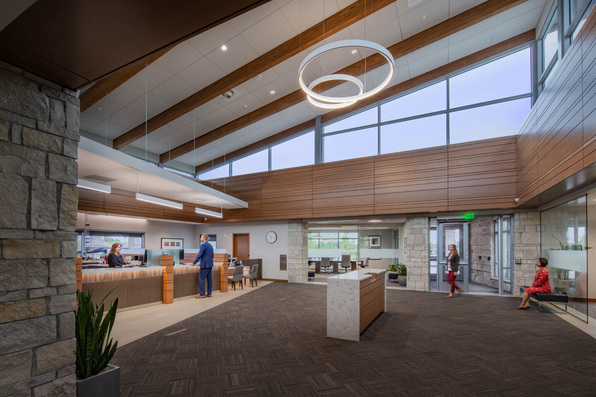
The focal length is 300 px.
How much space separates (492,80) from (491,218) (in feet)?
12.6

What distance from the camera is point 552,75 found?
5.16 m

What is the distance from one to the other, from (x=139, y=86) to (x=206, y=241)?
408cm

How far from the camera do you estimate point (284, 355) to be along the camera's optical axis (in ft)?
12.3

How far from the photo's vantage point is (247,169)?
11906 mm

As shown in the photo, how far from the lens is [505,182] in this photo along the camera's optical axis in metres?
7.69

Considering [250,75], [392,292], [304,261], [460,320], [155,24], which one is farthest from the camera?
[304,261]

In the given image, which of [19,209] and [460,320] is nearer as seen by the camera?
[19,209]

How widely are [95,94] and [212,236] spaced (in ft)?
24.0

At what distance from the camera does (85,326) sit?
88.3 inches

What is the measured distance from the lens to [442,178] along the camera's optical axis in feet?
27.7

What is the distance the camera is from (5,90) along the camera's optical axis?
1.79 m

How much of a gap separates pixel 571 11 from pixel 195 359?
8208 millimetres

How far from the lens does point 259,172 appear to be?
11.4 m

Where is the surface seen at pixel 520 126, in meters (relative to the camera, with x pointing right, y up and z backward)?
(5.47, 1.77, -7.44)

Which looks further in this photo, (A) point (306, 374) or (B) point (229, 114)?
(B) point (229, 114)

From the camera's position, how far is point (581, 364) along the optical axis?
3504mm

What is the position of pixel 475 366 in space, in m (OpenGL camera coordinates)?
(2.03, -1.91, -3.46)

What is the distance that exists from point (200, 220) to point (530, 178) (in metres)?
10.8

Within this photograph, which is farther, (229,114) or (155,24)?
(229,114)

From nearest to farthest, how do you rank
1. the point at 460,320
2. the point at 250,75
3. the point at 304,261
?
the point at 460,320, the point at 250,75, the point at 304,261

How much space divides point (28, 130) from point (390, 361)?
4.00m

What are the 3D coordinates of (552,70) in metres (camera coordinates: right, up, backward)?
(5.46, 2.75, -6.51)
